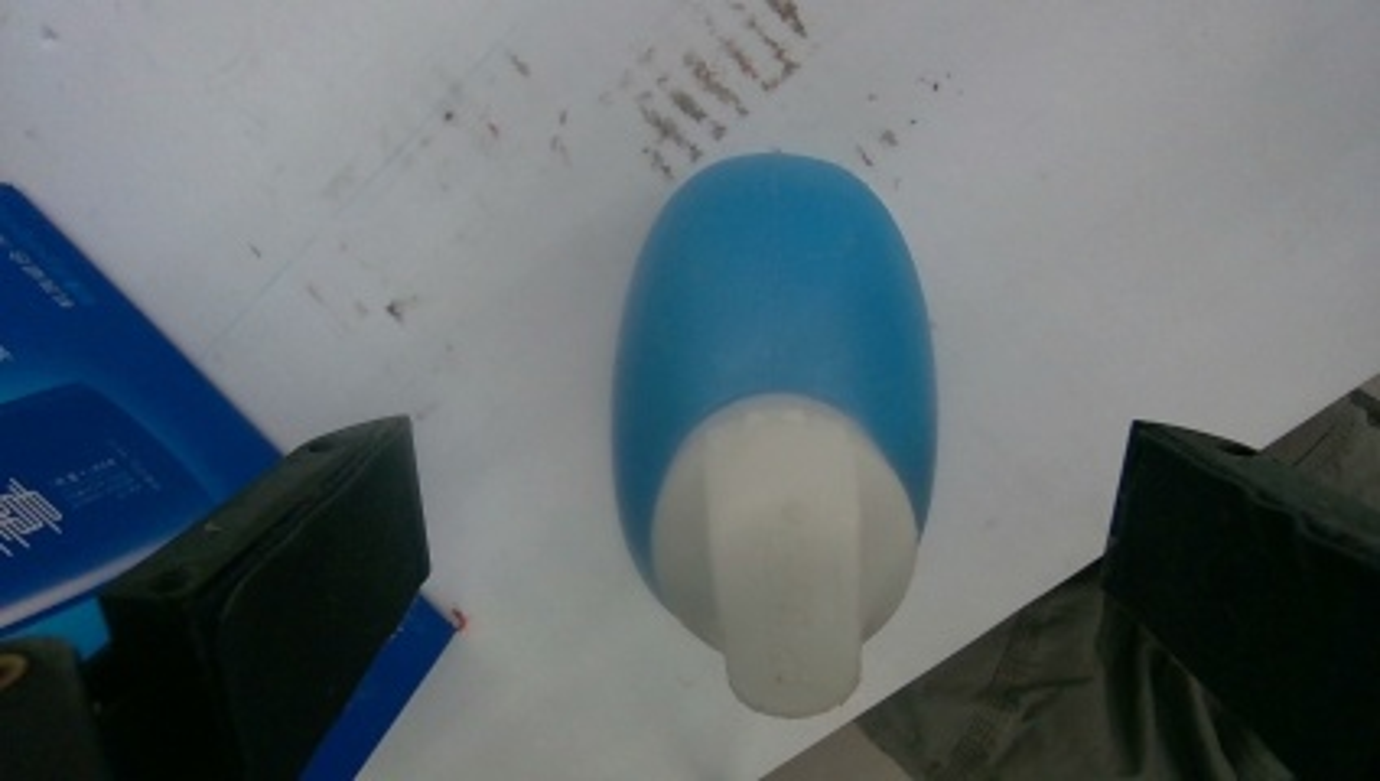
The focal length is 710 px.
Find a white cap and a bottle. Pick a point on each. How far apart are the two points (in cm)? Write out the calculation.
White cap: pixel (782, 528), depth ≈ 8.1 cm
Bottle: pixel (772, 375), depth ≈ 9.0 cm
Difference in the image plane ≈ 1.8 cm
Depth difference = 9.0 − 8.1 = 0.9 cm
Total distance = √(difference in the image plane² + depth difference²) = √(1.8² + 0.9²) = 2.0 cm
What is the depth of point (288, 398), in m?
0.285
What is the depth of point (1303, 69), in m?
0.234
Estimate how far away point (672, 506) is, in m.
0.089
